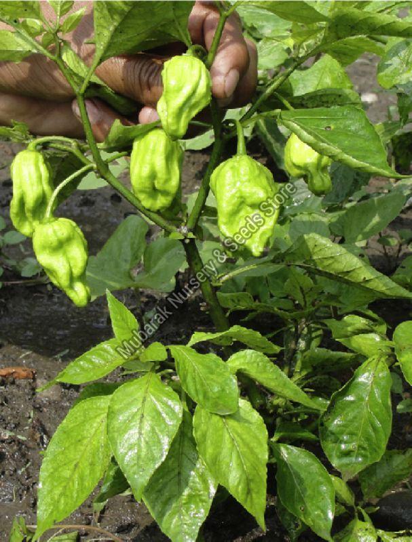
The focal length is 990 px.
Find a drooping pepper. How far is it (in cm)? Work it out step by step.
Location: (244, 199)
Opposite edges: (237, 123), (256, 256)
Apparent size = √((256 − 237)² + (256 − 123)²) = 134 px
Physical size ≈ 7.0 cm
Depth = focal length × physical size ÷ apparent size = 990 × 7.0 ÷ 134 = 51.7 cm
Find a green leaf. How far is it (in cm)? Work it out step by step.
Location: (72, 461)
Opposite edges: (37, 537), (101, 396)
Apparent size = √((101 − 37)² + (537 − 396)²) = 155 px
Physical size ≈ 8.5 cm
Depth = focal length × physical size ÷ apparent size = 990 × 8.5 ÷ 155 = 54.3 cm
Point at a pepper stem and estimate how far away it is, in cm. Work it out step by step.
Location: (63, 185)
Opposite edges: (45, 217), (88, 164)
Apparent size = √((88 − 45)² + (217 − 164)²) = 68 px
Physical size ≈ 3.8 cm
Depth = focal length × physical size ÷ apparent size = 990 × 3.8 ÷ 68 = 55.3 cm
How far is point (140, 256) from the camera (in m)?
0.727
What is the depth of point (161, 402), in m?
0.524
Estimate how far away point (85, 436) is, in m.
0.552
